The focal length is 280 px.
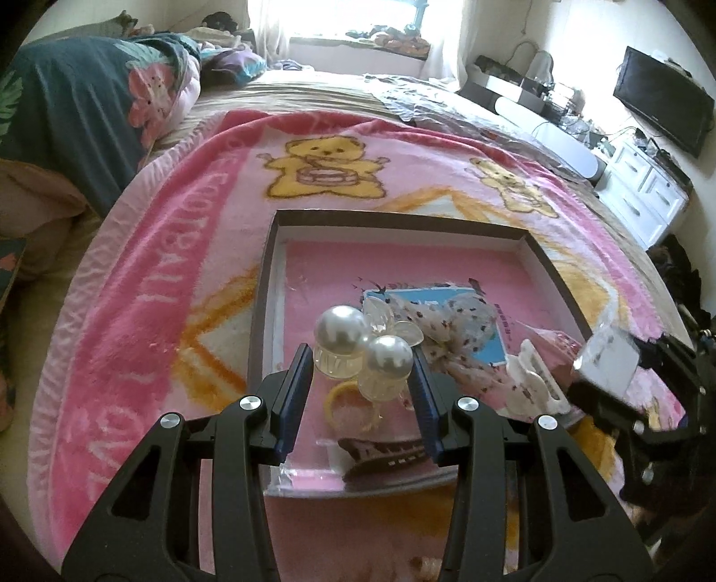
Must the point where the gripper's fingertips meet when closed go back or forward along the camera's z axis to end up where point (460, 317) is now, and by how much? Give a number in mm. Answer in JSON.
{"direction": "forward", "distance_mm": 63}

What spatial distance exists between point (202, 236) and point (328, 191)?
6.64 inches

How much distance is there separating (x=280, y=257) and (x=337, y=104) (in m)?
0.676

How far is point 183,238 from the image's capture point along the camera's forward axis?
256 millimetres

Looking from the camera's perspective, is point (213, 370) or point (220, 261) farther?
point (220, 261)

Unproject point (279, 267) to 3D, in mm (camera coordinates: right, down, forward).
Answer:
(-69, -16, 237)

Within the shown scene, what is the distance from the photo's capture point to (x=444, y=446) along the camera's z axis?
63 mm

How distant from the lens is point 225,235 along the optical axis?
26.8 centimetres

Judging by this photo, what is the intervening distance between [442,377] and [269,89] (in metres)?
1.057

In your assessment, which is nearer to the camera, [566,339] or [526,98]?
[566,339]

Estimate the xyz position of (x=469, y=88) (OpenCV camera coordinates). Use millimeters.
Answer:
(1093, -1920, 2020)

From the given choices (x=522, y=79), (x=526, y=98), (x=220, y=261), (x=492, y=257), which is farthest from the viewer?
(x=522, y=79)

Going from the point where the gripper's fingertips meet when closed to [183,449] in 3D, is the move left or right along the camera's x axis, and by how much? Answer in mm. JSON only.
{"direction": "left", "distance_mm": 49}

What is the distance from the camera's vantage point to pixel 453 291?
25.5 centimetres

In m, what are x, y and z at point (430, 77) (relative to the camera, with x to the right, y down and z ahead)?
(0.717, -2.045, 2.082)

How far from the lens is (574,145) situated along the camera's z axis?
3.928 feet

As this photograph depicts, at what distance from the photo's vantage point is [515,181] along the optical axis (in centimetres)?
51.1

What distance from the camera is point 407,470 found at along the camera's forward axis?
0.420 ft

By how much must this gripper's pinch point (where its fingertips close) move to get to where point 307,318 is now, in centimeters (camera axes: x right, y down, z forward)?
(-4.0, -0.9, 8.6)

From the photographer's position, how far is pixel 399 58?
1.962 meters

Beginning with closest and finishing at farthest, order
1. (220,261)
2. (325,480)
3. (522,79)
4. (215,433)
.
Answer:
(215,433), (325,480), (220,261), (522,79)

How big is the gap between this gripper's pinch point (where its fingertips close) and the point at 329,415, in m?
0.066

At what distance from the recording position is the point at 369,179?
1.251ft

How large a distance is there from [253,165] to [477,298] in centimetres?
35.4

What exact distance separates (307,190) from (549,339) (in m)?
0.321

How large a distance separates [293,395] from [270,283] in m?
0.139

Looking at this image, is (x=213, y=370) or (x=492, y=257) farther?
(x=492, y=257)
